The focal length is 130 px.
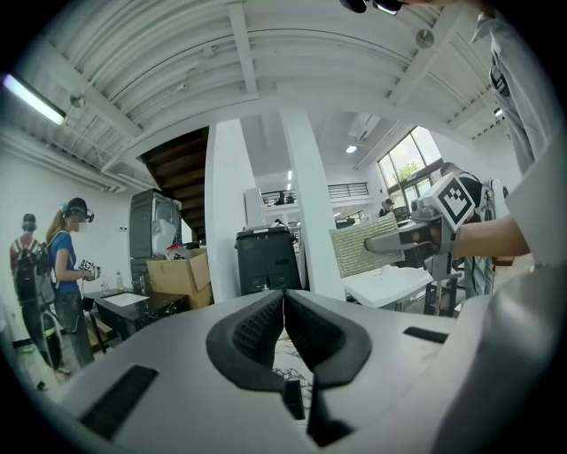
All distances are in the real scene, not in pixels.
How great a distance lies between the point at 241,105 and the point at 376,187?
7896mm

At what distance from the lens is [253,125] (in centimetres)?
404.1

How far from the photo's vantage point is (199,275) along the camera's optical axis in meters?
0.971

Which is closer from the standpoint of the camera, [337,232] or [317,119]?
[337,232]

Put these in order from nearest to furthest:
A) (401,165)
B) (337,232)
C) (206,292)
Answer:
1. (337,232)
2. (206,292)
3. (401,165)

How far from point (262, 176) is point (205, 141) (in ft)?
15.014

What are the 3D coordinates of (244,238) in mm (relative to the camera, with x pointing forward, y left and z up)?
(1262, 390, -142)

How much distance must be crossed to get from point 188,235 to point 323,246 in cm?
322.6

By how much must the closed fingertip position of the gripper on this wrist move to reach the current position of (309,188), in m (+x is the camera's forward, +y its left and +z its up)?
(0.885, -0.184, 0.328)

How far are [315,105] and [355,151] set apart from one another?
6.584m

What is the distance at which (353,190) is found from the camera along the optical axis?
6784mm

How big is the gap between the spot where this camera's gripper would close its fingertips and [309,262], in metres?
0.896

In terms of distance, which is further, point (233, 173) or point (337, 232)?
point (233, 173)

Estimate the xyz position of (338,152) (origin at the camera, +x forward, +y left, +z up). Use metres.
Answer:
(6.319, -2.869, 3.768)

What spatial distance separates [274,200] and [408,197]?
661.6 cm

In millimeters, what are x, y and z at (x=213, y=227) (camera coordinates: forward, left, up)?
(1181, 674, -30)

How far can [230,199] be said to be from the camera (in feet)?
5.717

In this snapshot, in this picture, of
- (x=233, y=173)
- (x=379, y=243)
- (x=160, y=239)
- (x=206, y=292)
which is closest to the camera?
(x=379, y=243)

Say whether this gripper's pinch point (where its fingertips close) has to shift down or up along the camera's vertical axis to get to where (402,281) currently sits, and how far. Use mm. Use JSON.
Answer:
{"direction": "down", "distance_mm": 362}

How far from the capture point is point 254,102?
118.0 cm

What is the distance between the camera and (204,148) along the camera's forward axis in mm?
1801

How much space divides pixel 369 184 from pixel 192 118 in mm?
8164

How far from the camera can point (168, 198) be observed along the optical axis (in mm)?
1605

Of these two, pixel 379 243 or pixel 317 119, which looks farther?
pixel 317 119

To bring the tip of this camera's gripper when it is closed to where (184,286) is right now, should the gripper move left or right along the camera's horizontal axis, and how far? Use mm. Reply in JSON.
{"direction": "left", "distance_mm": 819}

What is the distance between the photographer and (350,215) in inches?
274.02

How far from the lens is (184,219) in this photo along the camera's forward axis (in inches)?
105.90
